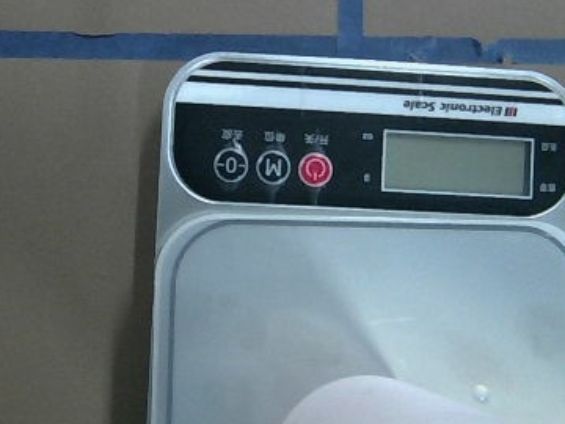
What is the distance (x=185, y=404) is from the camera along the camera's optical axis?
9.09 inches

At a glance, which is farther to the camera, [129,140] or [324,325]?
[129,140]

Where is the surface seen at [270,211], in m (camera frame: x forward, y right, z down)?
(0.250, -0.004, 0.000)

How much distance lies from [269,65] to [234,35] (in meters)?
0.028

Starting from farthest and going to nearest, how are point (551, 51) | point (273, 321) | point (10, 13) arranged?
point (551, 51)
point (10, 13)
point (273, 321)

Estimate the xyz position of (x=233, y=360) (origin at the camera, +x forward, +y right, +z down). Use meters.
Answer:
(0.234, -0.016, 0.047)

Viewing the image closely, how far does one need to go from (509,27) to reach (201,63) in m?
0.123

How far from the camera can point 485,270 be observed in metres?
0.248

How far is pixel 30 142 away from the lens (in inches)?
10.18

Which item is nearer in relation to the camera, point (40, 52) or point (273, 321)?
point (273, 321)

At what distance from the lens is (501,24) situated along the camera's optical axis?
0.287 metres

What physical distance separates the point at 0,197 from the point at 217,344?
0.097 meters

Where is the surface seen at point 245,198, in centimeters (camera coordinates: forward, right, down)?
(24.9, -1.3, -0.5)

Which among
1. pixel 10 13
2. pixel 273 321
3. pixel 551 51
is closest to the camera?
pixel 273 321

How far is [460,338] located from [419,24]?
119 mm

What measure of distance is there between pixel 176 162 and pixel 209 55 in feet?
0.126

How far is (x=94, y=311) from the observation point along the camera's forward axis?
26.2 cm

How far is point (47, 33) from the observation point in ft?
0.852

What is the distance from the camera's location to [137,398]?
264mm

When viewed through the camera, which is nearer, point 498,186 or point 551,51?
point 498,186

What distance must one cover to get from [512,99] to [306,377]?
122mm

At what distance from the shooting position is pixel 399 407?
205 millimetres

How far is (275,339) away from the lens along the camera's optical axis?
236 millimetres
